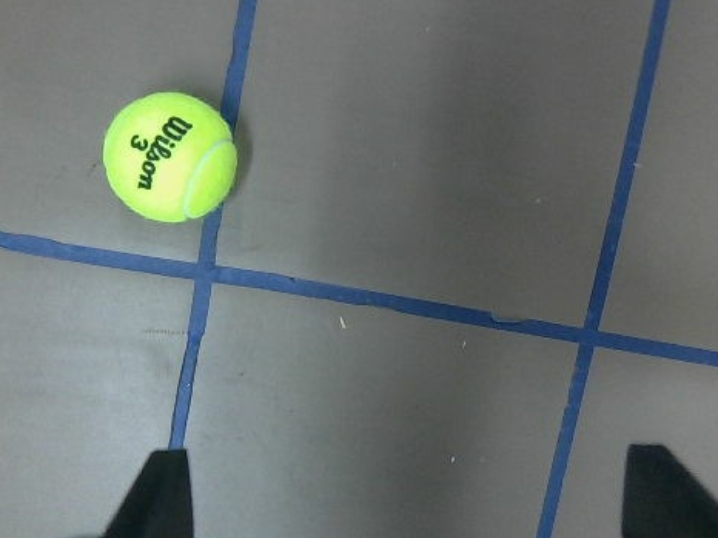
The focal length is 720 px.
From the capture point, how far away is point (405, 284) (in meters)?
0.434

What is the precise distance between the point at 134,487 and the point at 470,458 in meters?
0.351

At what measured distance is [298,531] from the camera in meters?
0.443

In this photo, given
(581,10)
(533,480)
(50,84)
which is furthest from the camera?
(533,480)

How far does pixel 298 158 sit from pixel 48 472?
238 mm

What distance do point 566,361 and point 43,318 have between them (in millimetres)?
314

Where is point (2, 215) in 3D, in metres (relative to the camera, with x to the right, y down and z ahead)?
(-0.201, -0.030, 0.406)

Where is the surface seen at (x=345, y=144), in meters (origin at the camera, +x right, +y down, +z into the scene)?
(-0.008, -0.073, 0.422)

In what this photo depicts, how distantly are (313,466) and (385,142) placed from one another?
20.1cm

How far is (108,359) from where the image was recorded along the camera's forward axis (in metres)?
0.421

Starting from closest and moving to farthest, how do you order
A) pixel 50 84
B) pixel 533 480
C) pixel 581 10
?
pixel 50 84 → pixel 581 10 → pixel 533 480

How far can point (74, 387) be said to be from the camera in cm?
42.0

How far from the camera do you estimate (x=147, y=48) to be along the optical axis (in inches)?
15.96

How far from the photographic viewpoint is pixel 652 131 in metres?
0.439

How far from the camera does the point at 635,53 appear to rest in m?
0.433

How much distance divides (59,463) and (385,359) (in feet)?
0.669

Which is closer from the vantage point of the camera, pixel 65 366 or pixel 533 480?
pixel 65 366

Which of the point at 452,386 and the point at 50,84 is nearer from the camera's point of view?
the point at 50,84

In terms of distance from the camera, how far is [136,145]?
353mm

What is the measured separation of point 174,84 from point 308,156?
0.279ft

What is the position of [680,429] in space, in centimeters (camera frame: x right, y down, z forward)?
(20.7, 10.3, 46.2)

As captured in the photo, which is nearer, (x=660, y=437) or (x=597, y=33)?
(x=597, y=33)

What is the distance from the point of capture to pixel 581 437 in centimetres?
45.5
